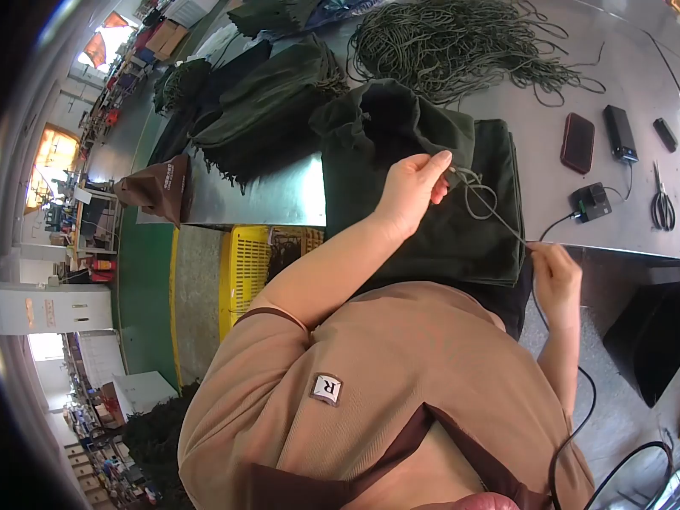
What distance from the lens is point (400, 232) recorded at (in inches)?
12.37

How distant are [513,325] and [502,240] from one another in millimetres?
188

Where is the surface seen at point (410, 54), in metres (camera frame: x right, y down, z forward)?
(0.153, -0.513, 0.501)

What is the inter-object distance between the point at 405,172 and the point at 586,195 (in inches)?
15.64

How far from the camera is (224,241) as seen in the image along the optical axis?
1.506m

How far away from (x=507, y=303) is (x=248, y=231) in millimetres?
1058

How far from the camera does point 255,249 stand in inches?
49.78

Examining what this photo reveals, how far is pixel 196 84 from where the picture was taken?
2.788ft

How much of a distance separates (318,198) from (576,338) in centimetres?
58.4

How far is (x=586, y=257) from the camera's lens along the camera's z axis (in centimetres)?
75.3

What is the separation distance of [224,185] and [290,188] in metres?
0.260

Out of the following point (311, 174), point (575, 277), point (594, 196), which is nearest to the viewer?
point (575, 277)

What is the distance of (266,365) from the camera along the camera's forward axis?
21.8 cm

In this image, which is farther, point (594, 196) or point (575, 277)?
point (594, 196)

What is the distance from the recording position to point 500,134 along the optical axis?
1.199 ft

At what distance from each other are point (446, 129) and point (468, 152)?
0.055 meters

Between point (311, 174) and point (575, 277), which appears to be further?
point (311, 174)

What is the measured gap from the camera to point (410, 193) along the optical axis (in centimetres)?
29.7

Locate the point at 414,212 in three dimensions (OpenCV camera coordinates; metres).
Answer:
(0.091, -0.052, 0.307)

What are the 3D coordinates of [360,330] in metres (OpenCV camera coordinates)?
(0.020, 0.080, 0.267)

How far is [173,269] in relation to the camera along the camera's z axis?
1.801 metres

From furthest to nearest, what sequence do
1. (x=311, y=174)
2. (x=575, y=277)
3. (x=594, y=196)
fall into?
(x=311, y=174) → (x=594, y=196) → (x=575, y=277)
